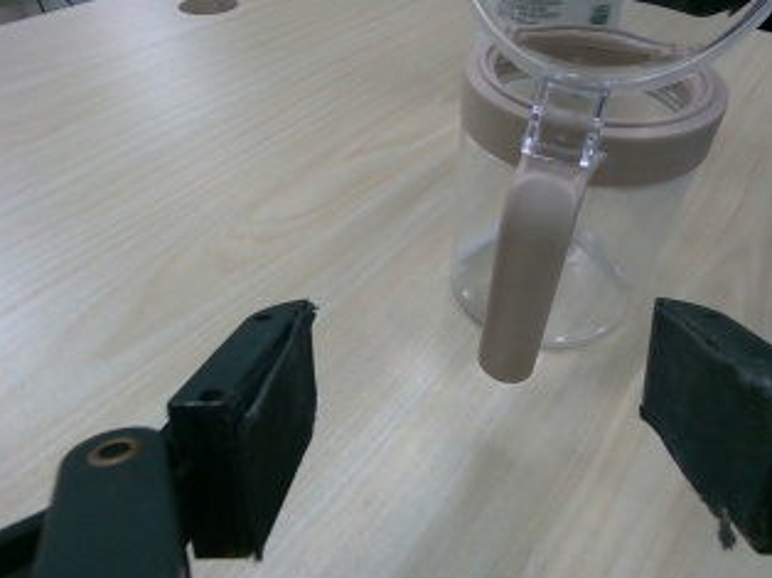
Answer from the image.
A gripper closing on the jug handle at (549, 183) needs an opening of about 1.7 centimetres.
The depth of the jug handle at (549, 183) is 12.9 centimetres.
